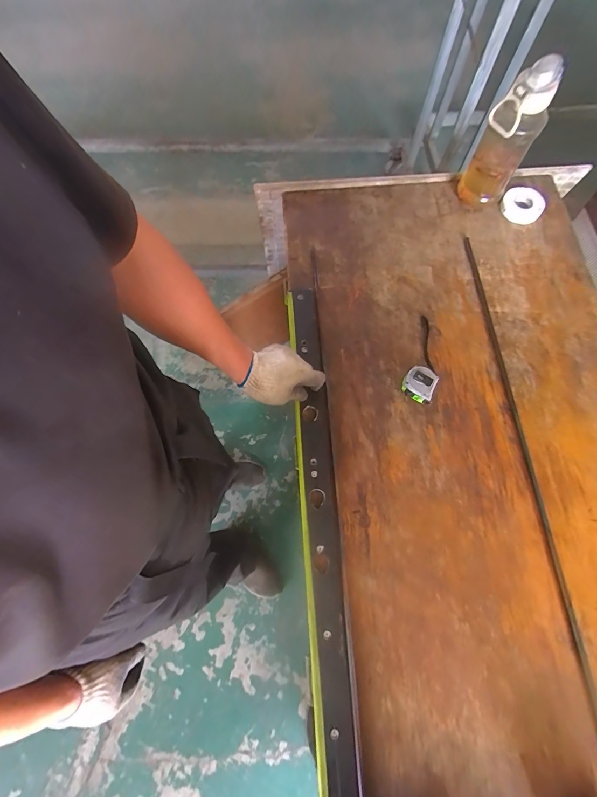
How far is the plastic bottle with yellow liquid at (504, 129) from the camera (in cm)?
66.9
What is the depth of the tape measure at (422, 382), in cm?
62.4
